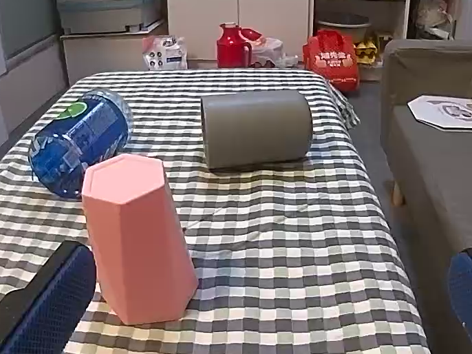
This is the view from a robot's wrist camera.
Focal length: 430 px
**Question:** To put the pink hexagonal cup near 137,237 at the blue cup near 79,140, which way in the frame must it move? Answer with up or down.
**Answer:** Up

**Question:** Regarding the picture, is the grey cup near 258,128 down or up from the pink hexagonal cup near 137,237?
**Answer:** Up

**Question:** When the pink hexagonal cup near 137,237 is moved to the grey cup near 258,128, does it go right or left in the photo?
**Answer:** Right

**Question:** For a robot that picked up the grey cup near 258,128, which way would it carry it to reach the blue cup near 79,140, left or right in the frame?
**Answer:** Left

**Question:** Is the grey cup near 258,128 under 0.04m across? Answer yes or no.
**Answer:** No

**Question:** Can you tell whether the pink hexagonal cup near 137,237 is farther from the camera or closer to it than the grey cup near 258,128?
**Answer:** Closer

**Question:** Seen from the camera, does the pink hexagonal cup near 137,237 have to move closer or farther to get over to the blue cup near 79,140?
**Answer:** Farther

